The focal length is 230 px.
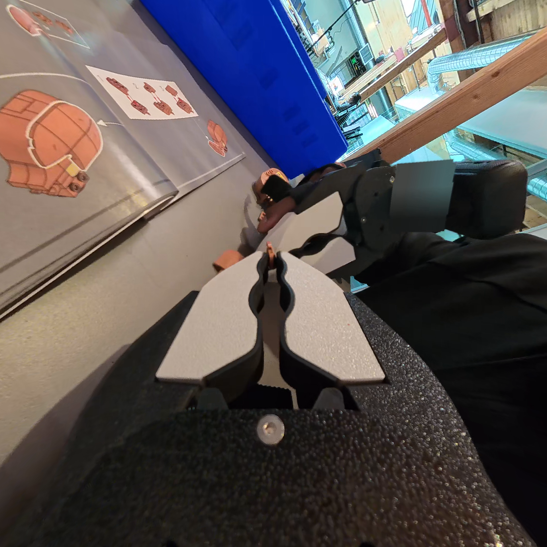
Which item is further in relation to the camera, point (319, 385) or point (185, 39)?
point (185, 39)

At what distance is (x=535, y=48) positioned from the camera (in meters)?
1.165

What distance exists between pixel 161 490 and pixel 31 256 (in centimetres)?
8.7

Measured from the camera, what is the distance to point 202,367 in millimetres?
65

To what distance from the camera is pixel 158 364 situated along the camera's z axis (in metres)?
0.066

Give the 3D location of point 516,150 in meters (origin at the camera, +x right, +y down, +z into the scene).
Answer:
(3.685, -1.865, 3.482)

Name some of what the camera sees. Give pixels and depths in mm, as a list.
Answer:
- big blue bin (251, 74): 275 mm
- ribbed silver duct (473, 56): 3393 mm
- pale wooden beam (473, 94): 1316 mm

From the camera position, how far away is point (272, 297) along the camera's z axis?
22.6 centimetres

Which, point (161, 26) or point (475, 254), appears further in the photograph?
point (475, 254)

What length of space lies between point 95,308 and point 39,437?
0.161 ft

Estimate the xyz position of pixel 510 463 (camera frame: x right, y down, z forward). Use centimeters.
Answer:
(21.2, 17.0, 20.6)

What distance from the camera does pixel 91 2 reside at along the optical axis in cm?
17.6

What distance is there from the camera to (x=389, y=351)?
7.1 cm

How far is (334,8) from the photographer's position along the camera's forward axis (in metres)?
4.459

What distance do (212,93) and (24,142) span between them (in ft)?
0.898

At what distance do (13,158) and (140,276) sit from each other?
0.218 feet

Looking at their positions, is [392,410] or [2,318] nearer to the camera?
[392,410]

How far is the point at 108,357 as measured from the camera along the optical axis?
0.104 metres
